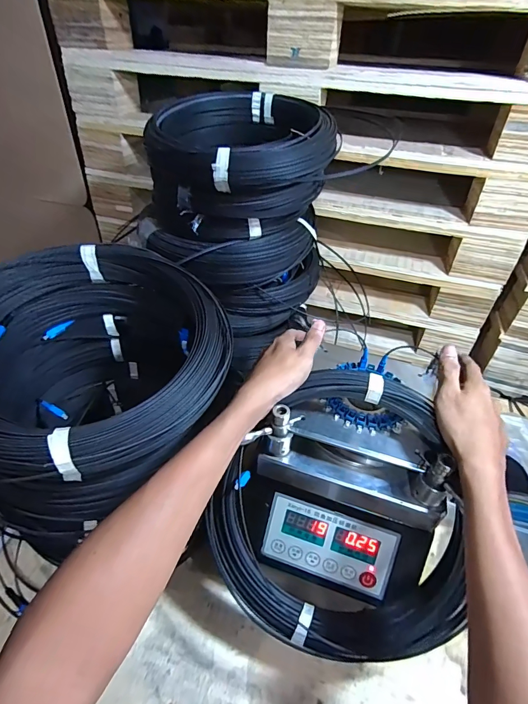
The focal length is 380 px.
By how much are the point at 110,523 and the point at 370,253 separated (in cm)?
81.5

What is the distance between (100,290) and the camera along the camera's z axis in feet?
1.832

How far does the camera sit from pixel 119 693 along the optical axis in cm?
46.0

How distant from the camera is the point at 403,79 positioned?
670 mm

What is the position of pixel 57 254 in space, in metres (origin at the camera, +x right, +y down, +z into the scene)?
(-0.268, -0.127, 0.495)

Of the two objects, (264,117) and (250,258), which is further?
(264,117)

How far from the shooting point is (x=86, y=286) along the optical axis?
0.543 metres

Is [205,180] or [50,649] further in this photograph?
[205,180]

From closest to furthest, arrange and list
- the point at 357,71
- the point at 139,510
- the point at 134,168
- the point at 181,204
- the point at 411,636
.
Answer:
the point at 139,510, the point at 411,636, the point at 181,204, the point at 357,71, the point at 134,168

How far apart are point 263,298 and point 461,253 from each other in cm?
45.6

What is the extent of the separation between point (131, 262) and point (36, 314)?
14.4cm

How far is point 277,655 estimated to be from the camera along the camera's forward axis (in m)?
0.493

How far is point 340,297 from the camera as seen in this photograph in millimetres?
1010

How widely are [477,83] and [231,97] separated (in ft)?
1.386

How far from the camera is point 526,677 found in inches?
10.04

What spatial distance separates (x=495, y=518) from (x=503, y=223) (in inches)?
25.91

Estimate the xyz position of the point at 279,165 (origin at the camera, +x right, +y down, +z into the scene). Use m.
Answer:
(0.024, -0.277, 0.566)

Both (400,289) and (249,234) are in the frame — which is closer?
(249,234)

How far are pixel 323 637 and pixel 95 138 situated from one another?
1.066m

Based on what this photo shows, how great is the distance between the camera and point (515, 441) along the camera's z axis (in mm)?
633

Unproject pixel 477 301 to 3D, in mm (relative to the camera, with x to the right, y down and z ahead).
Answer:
(493, -116, 879)

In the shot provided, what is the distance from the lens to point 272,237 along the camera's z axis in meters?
0.644

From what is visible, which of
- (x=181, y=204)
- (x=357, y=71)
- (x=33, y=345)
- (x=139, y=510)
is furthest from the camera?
(x=357, y=71)
